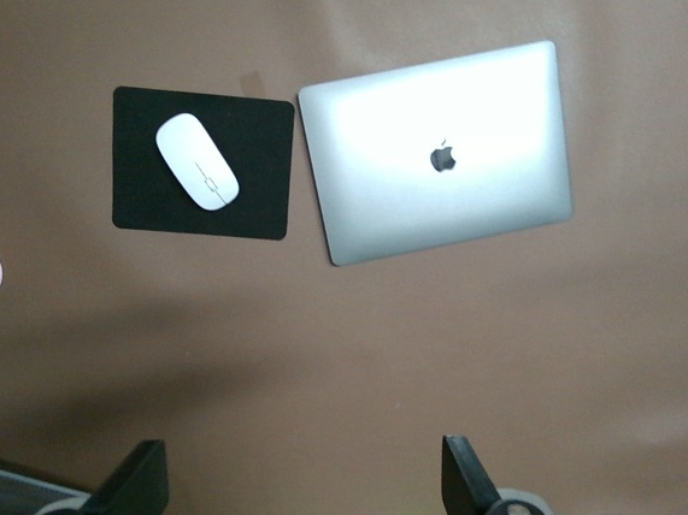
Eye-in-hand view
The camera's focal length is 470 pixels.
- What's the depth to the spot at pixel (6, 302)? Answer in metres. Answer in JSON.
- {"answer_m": 0.553}
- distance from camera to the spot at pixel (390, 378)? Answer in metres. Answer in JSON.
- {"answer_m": 0.600}
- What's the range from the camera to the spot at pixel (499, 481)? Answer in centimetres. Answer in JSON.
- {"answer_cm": 63.2}
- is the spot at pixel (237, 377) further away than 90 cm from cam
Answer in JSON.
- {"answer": false}
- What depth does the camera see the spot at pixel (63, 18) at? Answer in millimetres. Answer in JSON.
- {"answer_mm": 511}
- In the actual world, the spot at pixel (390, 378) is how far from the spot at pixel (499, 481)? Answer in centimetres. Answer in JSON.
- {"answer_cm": 21.8}
